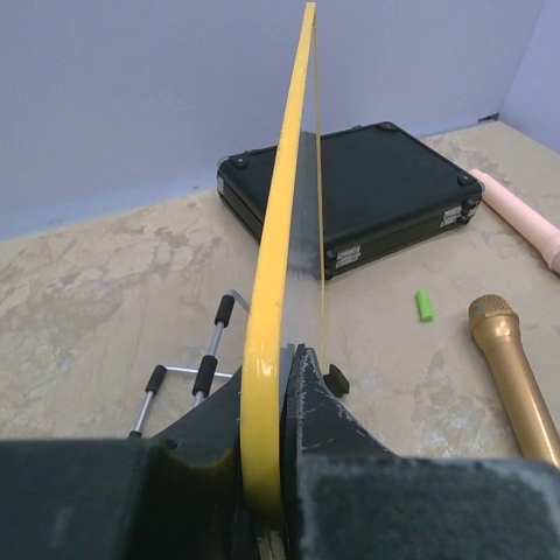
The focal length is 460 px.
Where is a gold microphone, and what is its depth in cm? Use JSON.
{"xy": [494, 321], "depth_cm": 44.9}
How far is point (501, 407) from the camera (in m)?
0.43
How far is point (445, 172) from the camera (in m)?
0.61
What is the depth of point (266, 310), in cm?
9.0
